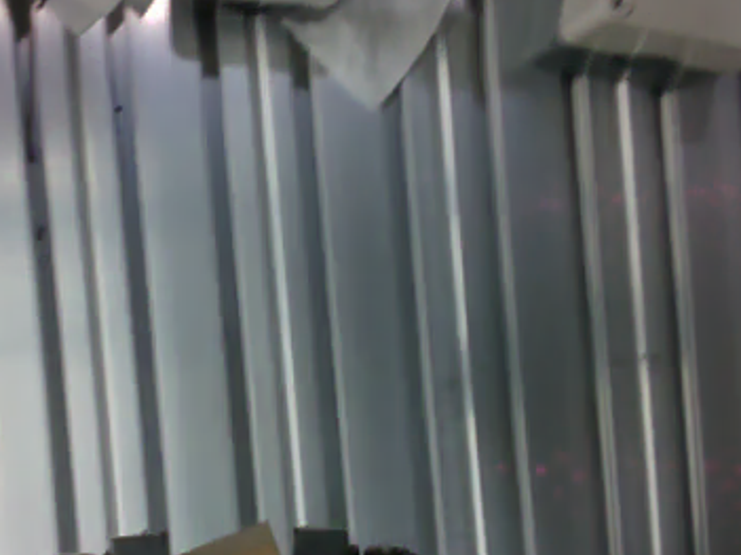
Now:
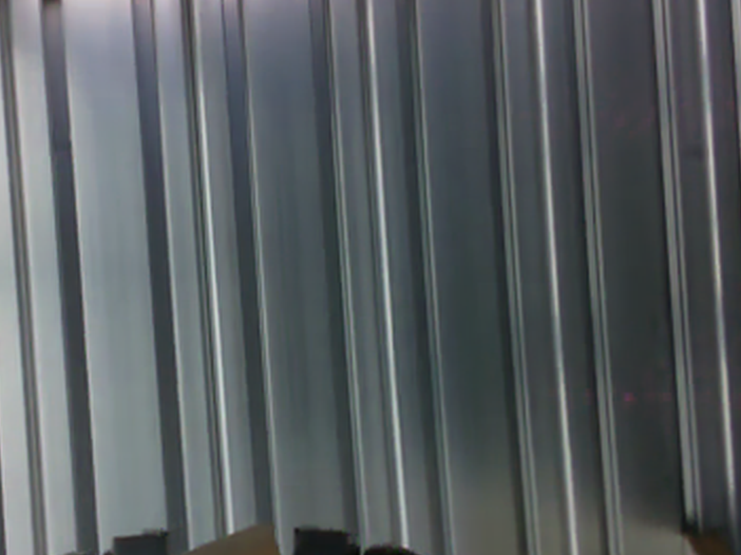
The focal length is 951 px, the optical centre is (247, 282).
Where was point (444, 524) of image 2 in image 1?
out of view
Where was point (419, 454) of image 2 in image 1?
out of view
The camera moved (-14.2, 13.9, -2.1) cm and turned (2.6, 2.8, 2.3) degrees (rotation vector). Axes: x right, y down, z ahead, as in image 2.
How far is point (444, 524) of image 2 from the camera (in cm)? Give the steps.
Same point in image 1: out of view, so can't triangulate
Estimated depth: about 42.9 cm
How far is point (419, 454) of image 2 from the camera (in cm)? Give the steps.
Same point in image 1: out of view, so can't triangulate
Estimated depth: about 42.9 cm
